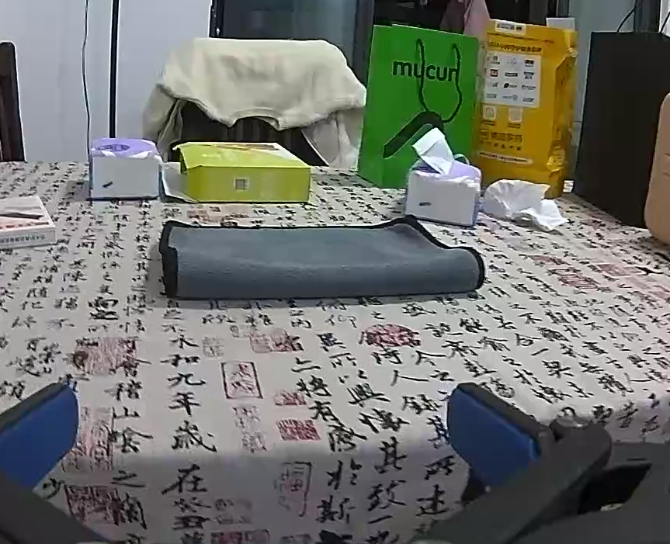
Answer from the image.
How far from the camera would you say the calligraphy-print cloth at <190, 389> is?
It's roughly 13.9 inches from the lens.
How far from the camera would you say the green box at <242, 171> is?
It's roughly 30.3 inches from the lens.
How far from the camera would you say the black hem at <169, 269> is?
It's roughly 18.5 inches from the lens.
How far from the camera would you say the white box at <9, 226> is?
It's roughly 21.1 inches from the lens.
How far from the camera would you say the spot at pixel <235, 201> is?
It's roughly 30.8 inches from the lens.
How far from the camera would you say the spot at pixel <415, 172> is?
It's roughly 30.4 inches from the lens.
